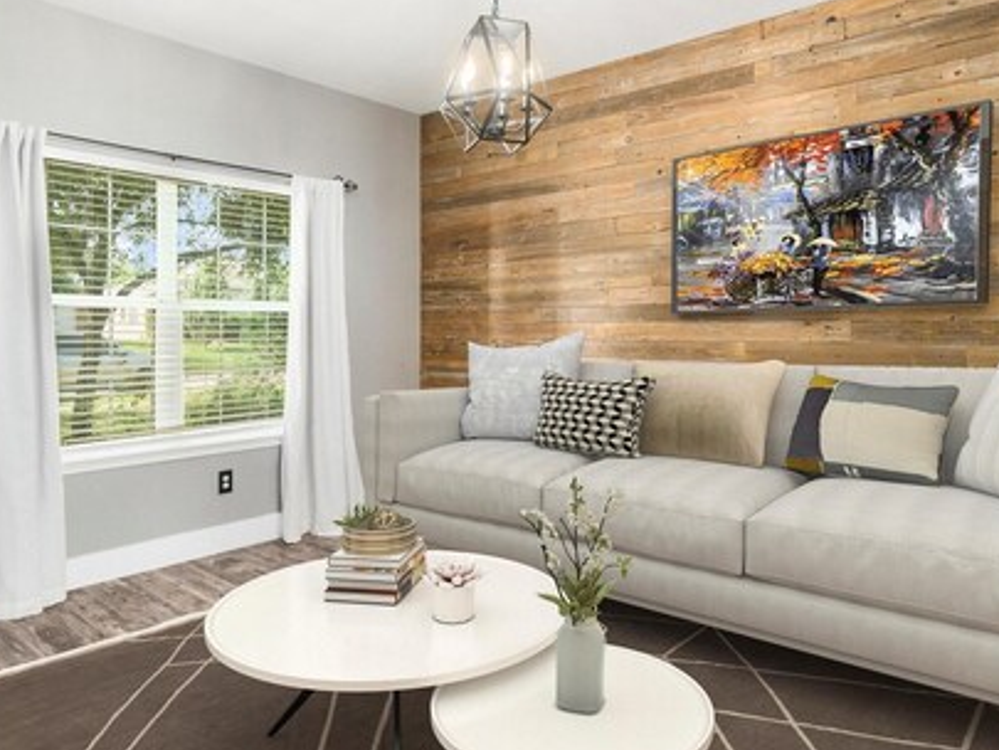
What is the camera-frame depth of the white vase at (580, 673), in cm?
146.5
